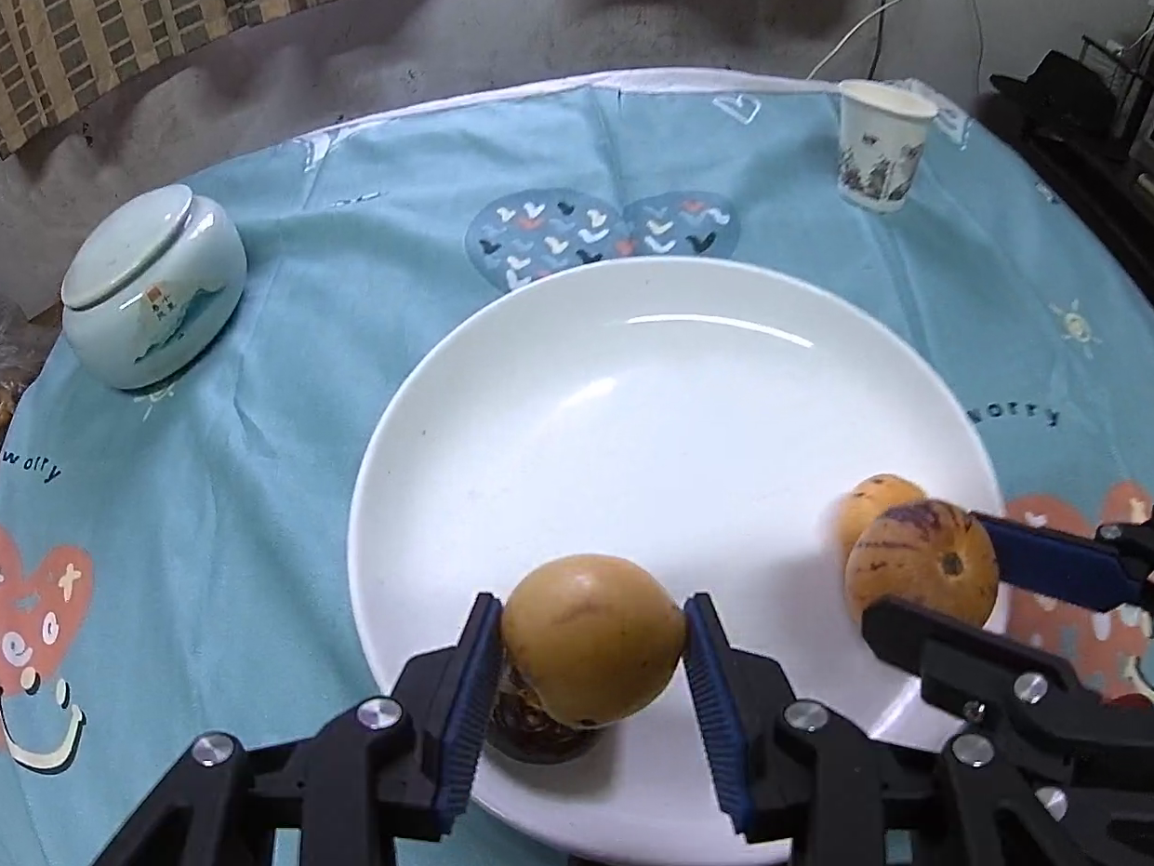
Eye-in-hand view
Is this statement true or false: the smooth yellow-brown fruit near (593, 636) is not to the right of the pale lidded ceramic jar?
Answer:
False.
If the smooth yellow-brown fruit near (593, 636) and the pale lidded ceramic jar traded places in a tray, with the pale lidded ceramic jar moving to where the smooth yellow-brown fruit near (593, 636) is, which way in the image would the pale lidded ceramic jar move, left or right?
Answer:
Right.
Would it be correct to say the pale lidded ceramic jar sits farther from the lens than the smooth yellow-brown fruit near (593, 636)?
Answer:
Yes.
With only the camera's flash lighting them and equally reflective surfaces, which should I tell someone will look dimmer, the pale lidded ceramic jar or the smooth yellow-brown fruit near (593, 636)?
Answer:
The pale lidded ceramic jar.
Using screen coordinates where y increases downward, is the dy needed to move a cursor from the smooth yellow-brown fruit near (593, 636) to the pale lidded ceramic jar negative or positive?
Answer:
Negative.
